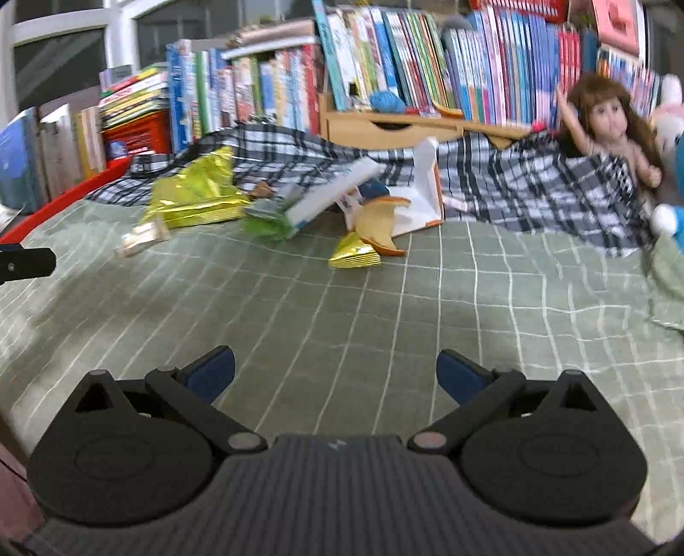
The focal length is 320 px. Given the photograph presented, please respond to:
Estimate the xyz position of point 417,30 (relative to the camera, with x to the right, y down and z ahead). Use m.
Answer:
(0.145, -0.447, 0.447)

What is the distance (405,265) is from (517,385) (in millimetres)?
197

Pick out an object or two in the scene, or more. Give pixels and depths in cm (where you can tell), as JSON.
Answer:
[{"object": "crumpled yellow-green foil bag", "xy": [201, 197], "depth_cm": 37.0}, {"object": "small clear snack packet", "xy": [143, 238]}, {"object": "small gold wrapper", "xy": [355, 257], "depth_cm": 24.1}, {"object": "orange peel", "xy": [381, 227], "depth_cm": 29.1}, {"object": "white carton", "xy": [334, 195], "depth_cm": 28.8}, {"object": "wooden drawer box", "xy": [385, 124], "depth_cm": 51.6}]

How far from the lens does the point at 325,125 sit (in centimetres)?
54.1

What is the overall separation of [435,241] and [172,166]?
56.1 cm

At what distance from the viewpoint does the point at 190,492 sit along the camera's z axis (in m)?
0.038

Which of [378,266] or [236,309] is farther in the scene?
[378,266]

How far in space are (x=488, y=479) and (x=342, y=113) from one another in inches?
23.04

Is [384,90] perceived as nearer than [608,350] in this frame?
No

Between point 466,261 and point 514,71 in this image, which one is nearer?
point 466,261

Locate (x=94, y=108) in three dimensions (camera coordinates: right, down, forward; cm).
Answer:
(-60.0, -40.4, 53.0)

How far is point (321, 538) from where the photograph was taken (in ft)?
0.108

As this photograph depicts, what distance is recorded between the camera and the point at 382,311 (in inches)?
8.93

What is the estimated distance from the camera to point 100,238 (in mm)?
326

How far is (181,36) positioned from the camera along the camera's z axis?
71.6 centimetres

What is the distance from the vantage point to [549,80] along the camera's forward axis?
402 mm

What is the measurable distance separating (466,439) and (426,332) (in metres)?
0.157

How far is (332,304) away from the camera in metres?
0.236
